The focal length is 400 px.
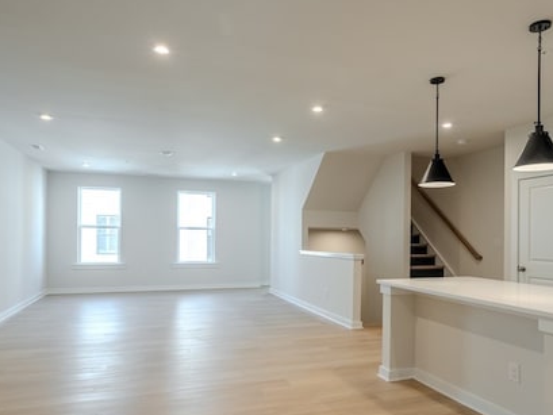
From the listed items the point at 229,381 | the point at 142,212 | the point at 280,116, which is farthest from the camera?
the point at 142,212

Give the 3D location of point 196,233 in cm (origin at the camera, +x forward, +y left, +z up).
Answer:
(961, 187, -64)

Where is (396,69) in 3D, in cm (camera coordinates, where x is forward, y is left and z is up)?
(323, -97, 109)

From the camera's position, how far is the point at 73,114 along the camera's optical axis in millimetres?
4650

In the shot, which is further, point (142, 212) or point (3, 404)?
point (142, 212)

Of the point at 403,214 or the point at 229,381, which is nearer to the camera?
the point at 229,381

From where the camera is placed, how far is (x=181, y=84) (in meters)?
3.67

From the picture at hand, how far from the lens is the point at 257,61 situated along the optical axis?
315cm

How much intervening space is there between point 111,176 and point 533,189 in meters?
8.02

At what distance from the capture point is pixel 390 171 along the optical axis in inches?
259

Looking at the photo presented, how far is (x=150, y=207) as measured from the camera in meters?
9.27

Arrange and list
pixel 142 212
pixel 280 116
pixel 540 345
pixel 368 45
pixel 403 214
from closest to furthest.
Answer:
1. pixel 540 345
2. pixel 368 45
3. pixel 280 116
4. pixel 403 214
5. pixel 142 212

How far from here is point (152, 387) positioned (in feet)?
10.8

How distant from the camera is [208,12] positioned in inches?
98.3

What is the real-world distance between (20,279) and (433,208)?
7166 millimetres

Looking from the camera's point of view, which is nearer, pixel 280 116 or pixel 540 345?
pixel 540 345

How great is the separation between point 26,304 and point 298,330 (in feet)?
16.4

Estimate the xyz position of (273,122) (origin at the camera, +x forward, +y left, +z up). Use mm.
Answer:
(4810, 19, 988)

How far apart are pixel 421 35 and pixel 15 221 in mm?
6452

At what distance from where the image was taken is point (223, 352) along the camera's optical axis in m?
4.27

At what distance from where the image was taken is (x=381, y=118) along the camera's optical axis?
4555 mm

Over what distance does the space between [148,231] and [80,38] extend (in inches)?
266

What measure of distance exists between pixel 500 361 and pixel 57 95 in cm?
443
